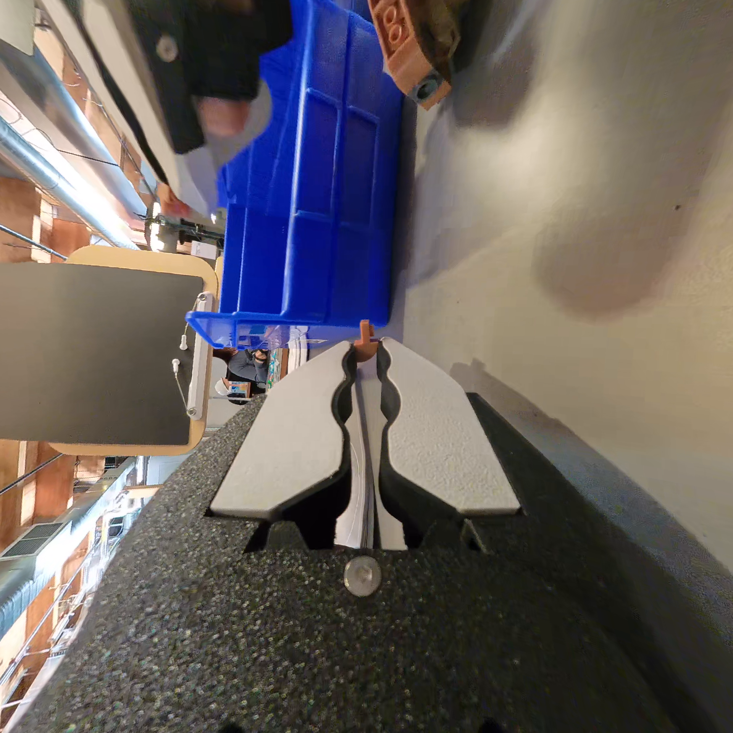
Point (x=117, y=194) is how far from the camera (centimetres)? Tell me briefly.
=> Point (x=117, y=194) sits 433 cm from the camera.
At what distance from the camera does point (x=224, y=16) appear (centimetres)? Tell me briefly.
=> The distance between the lens and point (x=224, y=16) is 11 cm.
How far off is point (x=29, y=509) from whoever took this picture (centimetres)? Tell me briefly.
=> Measured from the camera, point (x=29, y=509) is 398 cm away.
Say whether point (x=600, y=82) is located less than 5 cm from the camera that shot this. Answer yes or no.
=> No.
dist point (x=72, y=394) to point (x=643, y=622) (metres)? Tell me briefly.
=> A string stretched from point (x=72, y=394) to point (x=643, y=622) would measure 0.68 m.
